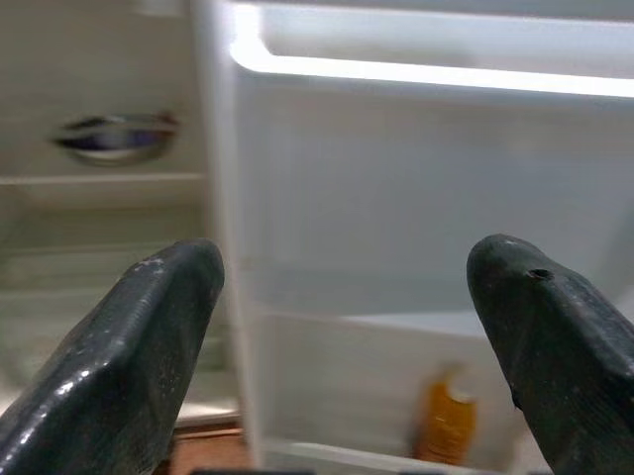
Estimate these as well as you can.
What's the camera depth reading for the spot at pixel <447, 440> in meters?

0.485 m

What is the Euclidean distance between the spot at pixel <242, 248> and the spot at pixel <380, 319> in meters?

0.138 m

What distance is there between the spot at pixel <542, 77> and the spot at pixel <202, 250> in meters?

0.229 m

How far from the camera would you say the spot at pixel <202, 250> is in meters?

0.089 m

Of the spot at pixel <242, 248> and the spot at pixel <519, 381>, which has the smaller depth?

The spot at pixel <519, 381>

